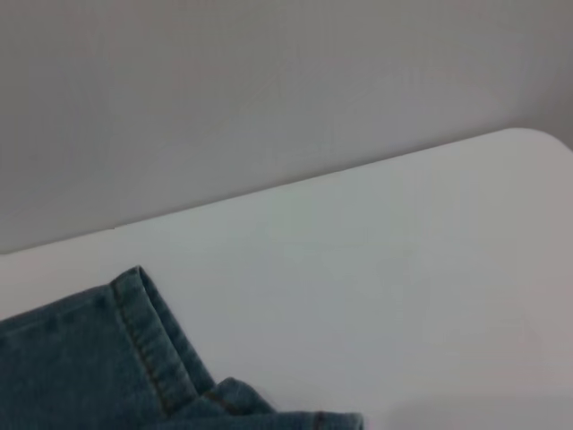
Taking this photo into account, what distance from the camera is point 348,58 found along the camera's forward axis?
0.321 meters

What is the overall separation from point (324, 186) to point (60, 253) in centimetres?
17.3

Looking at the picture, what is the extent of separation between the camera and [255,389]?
0.258 metres

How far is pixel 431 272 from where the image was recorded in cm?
30.0

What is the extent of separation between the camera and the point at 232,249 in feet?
1.078

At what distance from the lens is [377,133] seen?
36.7 cm

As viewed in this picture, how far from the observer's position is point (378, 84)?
1.112ft

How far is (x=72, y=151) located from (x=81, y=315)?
93 millimetres

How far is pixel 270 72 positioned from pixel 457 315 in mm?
168

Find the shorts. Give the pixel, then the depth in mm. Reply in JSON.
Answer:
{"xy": [148, 344], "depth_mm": 280}

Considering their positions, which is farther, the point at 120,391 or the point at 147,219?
the point at 147,219

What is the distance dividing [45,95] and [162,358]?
14.9 centimetres

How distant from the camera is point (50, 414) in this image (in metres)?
0.257

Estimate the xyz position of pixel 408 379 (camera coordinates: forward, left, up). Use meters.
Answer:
(0.254, -0.054, -0.076)

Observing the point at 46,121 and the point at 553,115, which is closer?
the point at 46,121

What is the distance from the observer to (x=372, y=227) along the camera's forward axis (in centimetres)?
33.1

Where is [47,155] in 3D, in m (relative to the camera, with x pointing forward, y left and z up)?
(0.309, 0.139, 0.034)
